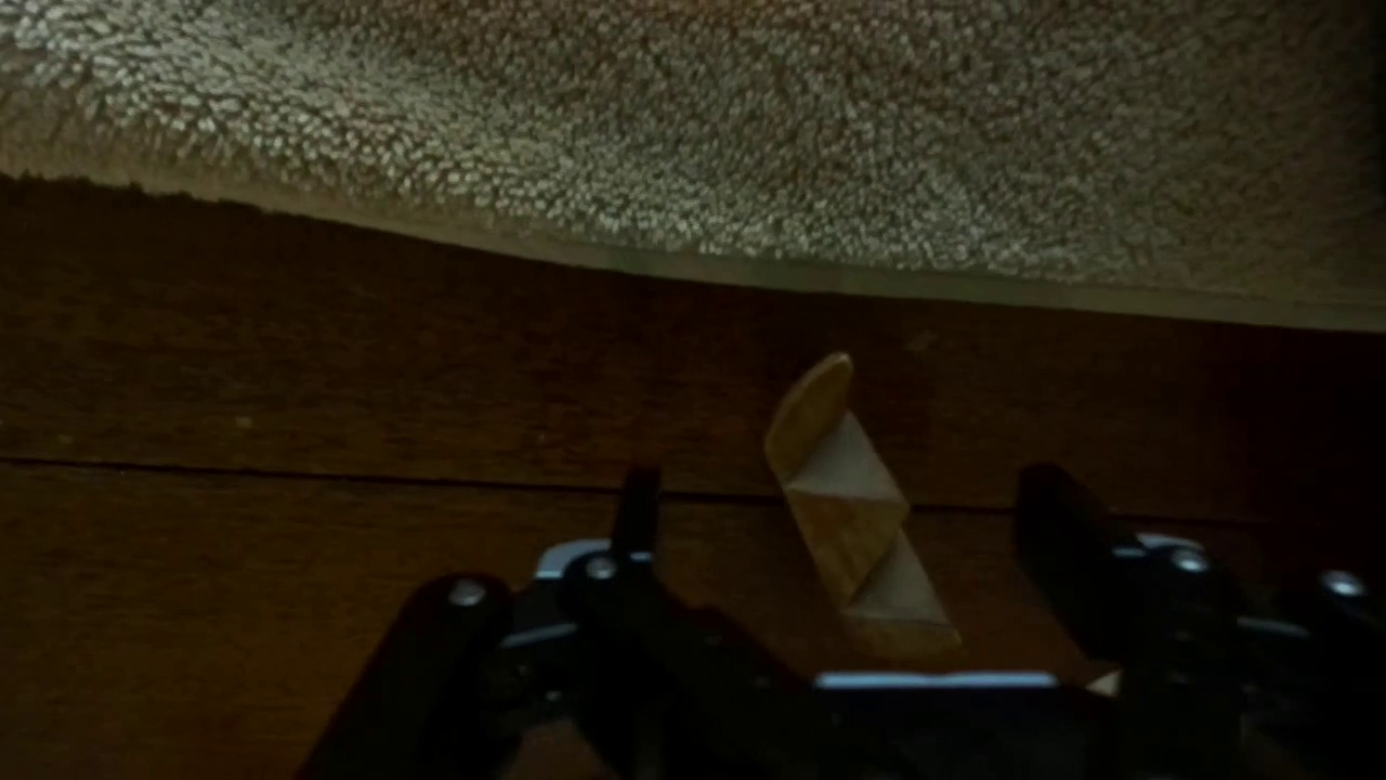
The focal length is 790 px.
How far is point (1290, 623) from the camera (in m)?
0.113
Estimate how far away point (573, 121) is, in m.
0.154
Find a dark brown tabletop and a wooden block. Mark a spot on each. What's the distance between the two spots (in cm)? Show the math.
Dark brown tabletop: pixel (272, 358), depth ≈ 16.5 cm
Wooden block: pixel (850, 532), depth ≈ 18.2 cm
Difference across the image ≈ 12.9 cm
Depth difference = 18.2 - 16.5 = 1.7 cm
Distance = √(difference across the image² + depth difference²) = √(12.9² + 1.7²) = 13.0 cm
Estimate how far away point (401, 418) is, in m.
0.172
